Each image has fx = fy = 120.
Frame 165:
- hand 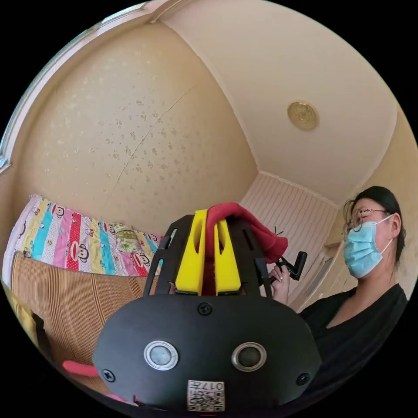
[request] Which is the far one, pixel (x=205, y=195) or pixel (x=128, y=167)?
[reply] pixel (x=205, y=195)
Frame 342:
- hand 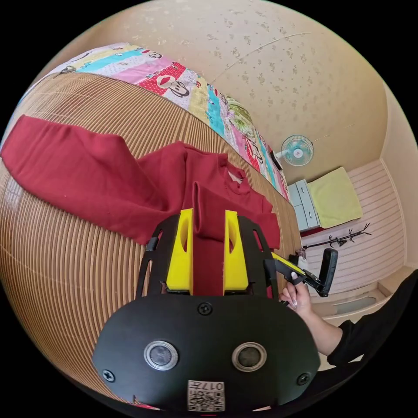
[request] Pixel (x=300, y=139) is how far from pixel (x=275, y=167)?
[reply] 0.45 m
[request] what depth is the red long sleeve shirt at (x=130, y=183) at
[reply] 0.18 m
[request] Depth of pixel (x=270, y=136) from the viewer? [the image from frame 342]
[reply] 1.23 m
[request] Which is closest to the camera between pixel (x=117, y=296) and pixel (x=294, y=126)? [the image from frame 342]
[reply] pixel (x=117, y=296)
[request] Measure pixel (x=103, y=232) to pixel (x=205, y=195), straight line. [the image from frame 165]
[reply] 1.63 m
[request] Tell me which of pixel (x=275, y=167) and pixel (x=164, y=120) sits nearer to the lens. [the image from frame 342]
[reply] pixel (x=164, y=120)
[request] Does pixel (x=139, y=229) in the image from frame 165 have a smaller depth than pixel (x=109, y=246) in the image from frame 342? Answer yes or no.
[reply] no
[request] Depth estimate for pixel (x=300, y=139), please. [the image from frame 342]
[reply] 0.97 m
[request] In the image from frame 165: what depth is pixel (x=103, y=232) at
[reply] 1.10 m
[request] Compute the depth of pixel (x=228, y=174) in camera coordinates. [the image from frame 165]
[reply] 2.19 m
